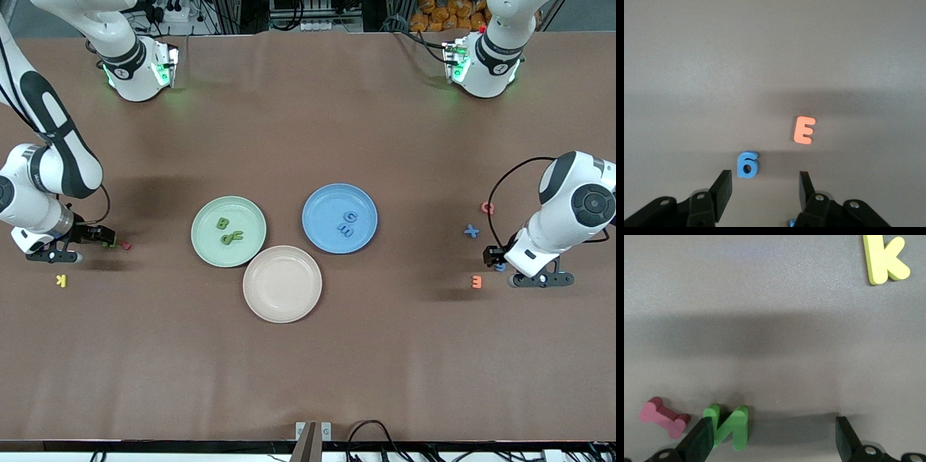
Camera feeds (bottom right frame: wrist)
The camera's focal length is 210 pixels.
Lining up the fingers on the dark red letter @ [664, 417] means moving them 8 centimeters left and 1 centimeter up.
